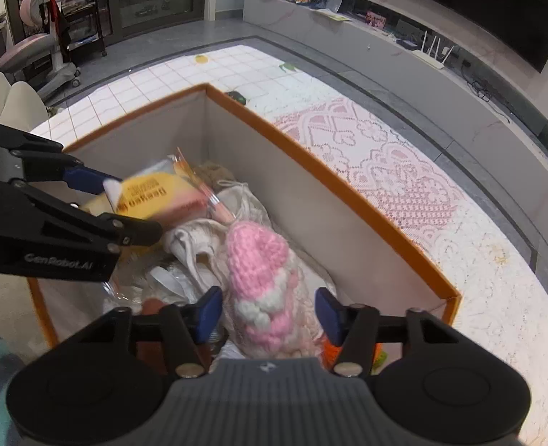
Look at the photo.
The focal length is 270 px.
Input: How far does the spot at [89, 120] lie from the point of view of this shot (cm)? No need to be exact.
Output: 37
Input: Please report the distance between the lens and the cloth seen at [201, 245]. I need it in cm. No need to be exact.
Output: 19
Input: Estimate, in the real 3D scene, the distance from the spot at [182, 205] to the spot at [439, 303]. I need it in cm. No need to be exact.
Output: 20
Input: what is distance of the spot at [374, 92] to the camera
I need it in cm. No need to be exact.
Output: 139
Input: Tell me if the spot at [439, 303] is beyond 30 centimeters from the camera. Answer yes or no.
Output: no
Input: Of the two, the spot at [352, 54] and the spot at [182, 205], which one is farther back?
Output: spot at [352, 54]
